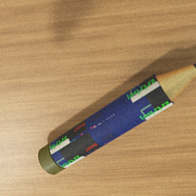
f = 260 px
The camera depth at the marker at (117, 117) is 13.3 cm.
The straight-line distance between the marker at (117, 117) and pixel (46, 58) is 4.9 cm.
The 3D distance between pixel (117, 141) and pixel (167, 119) comes to 3.3 cm.
Looking through the camera, pixel (8, 190) is about 18.4 cm away.
Pixel (117, 141) has a depth from the camera of 16.0 cm.
The camera depth at pixel (69, 5) is 12.9 cm.
In this image, the depth of pixel (167, 119) is roughly 15.1 cm.
